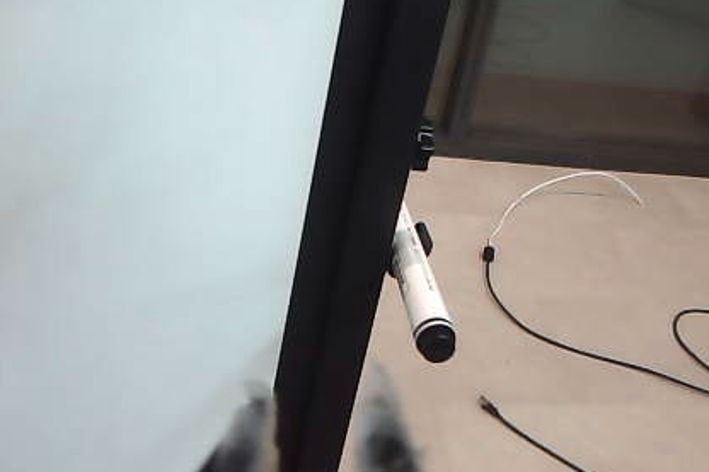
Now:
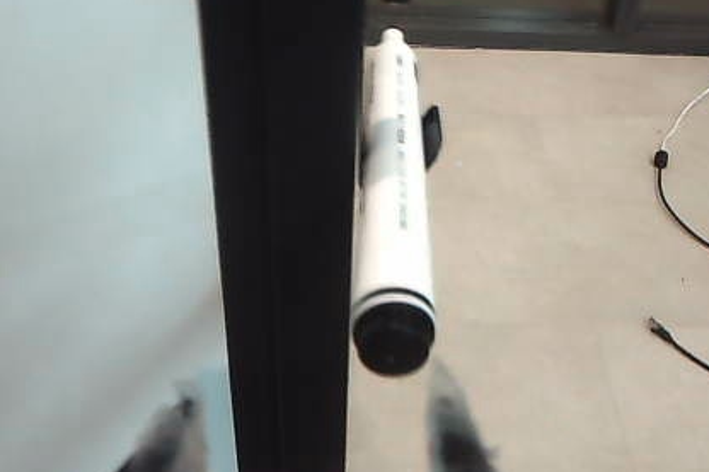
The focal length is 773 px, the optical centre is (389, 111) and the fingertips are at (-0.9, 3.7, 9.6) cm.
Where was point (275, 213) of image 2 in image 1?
[339, 286]
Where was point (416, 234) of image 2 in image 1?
[437, 292]
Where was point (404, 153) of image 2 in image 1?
[418, 250]
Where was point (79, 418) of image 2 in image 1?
[172, 428]
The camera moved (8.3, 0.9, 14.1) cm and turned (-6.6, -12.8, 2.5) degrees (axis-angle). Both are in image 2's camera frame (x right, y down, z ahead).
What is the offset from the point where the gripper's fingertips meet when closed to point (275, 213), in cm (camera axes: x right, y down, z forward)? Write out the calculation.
Match in image 1: (339, 286)
Lens distortion: small
With the camera's turn undone = (339, 286) rotated by (6.6, 12.8, -2.5) degrees = (518, 194)
Parallax in x = 518 - 275 = 243 px
Pixels from centre = 518 - 389 = 129 px
Depth = (focal length × move right - pixels from centre × move ahead) / parallax = (773 × 8.3 - 129 × 14.1) / 243 = (6415.9 - 1818.9) / 243 = 4597 / 243 = 18.9 cm
Right of the camera = (x - centre x) × depth / focal length = (275 - 389) × 18.9 / 773 = -2.8 cm
Down from the camera = (y - centre y) × depth / focal length = (213 - 111) × 18.9 / 773 = 2.5 cm
Offset = (right, down, depth) - fingertips = (-2.8, 2.5, 18.9) - (-0.9, 3.7, 9.6) = (-1.9, -1.2, 9.3) cm
Between the fingers? no
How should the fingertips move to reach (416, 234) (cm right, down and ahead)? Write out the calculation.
Match in image 1: (437, 292)
Lens distortion: small
With the camera's turn undone = (437, 292) rotated by (6.6, 12.8, -2.5) degrees = (619, 199)
Parallax in x = 619 - 416 = 203 px
Pixels from centre = 619 - 389 = 230 px
Depth = (focal length × move right - pixels from centre × move ahead) / parallax = (773 × 8.3 - 230 × 14.1) / 203 = (6415.9 - 3243) / 203 = 3172.9 / 203 = 15.6 cm
Right of the camera = (x - centre x) × depth / focal length = (416 - 389) × 15.6 / 773 = 0.5 cm
Down from the camera = (y - centre y) × depth / focal length = (234 - 111) × 15.6 / 773 = 2.5 cm
Offset = (right, down, depth) - fingertips = (0.5, 2.5, 15.6) - (-0.9, 3.7, 9.6) = (1.4, -1.2, 6.0) cm
Between the fingers? no
